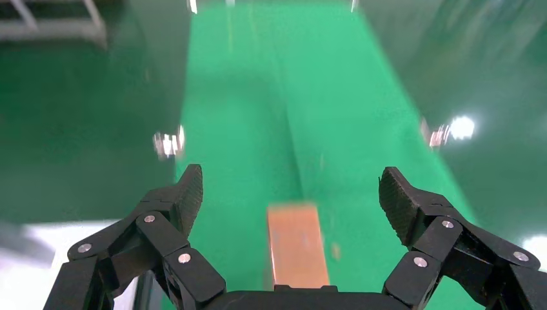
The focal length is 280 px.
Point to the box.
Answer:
[294,246]

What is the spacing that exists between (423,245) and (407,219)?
0.032 m

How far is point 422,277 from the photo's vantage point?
0.075 meters

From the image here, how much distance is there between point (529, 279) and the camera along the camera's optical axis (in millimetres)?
77

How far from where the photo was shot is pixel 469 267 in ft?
0.301

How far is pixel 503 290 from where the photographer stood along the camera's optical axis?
8.2 cm

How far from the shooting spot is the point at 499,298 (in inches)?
3.31

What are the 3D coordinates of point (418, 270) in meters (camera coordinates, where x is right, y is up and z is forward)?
(0.039, -0.031, 0.077)

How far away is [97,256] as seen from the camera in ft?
0.271

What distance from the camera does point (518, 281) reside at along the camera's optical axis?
0.076 m

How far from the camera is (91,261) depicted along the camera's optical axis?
0.080m

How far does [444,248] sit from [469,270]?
0.052ft

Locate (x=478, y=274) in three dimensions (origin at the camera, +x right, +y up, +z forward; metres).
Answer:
(0.066, -0.038, 0.091)
